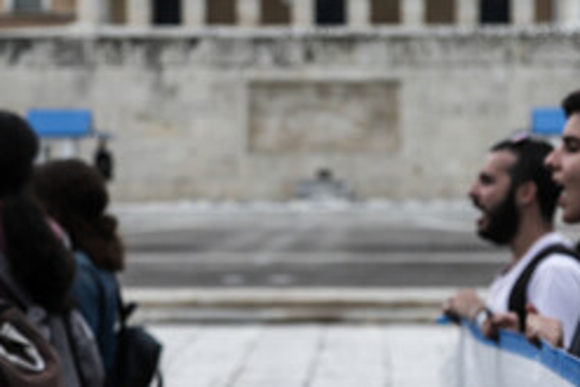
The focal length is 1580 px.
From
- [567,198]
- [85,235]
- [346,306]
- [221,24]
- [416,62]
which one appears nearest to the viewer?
[567,198]

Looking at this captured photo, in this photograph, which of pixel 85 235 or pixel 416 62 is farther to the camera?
pixel 416 62

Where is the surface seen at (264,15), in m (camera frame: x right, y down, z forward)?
(-0.97, -6.77, 60.26)

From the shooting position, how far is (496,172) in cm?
533

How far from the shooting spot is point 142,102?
152ft

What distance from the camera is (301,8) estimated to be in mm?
57682

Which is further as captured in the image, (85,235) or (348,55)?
(348,55)

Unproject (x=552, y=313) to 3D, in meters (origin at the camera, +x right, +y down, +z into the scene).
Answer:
(0.80, 0.37, 4.79)

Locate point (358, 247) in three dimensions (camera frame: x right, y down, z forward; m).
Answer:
(1.20, 0.95, 27.79)

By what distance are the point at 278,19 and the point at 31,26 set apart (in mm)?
9140

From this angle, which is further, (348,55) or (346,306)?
(348,55)

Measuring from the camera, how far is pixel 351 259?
2483 centimetres

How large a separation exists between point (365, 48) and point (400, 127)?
2592 millimetres

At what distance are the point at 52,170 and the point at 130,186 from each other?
4048 centimetres

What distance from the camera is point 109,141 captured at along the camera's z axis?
149 ft

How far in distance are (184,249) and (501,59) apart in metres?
20.7

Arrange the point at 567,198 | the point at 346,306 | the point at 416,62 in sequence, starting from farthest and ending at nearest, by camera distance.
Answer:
the point at 416,62 > the point at 346,306 > the point at 567,198

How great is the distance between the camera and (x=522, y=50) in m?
45.9

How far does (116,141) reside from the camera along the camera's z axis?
45766 millimetres

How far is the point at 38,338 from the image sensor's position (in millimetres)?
4166

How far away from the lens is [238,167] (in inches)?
1846

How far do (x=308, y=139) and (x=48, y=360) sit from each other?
43.5 metres

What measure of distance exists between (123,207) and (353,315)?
27.9 metres
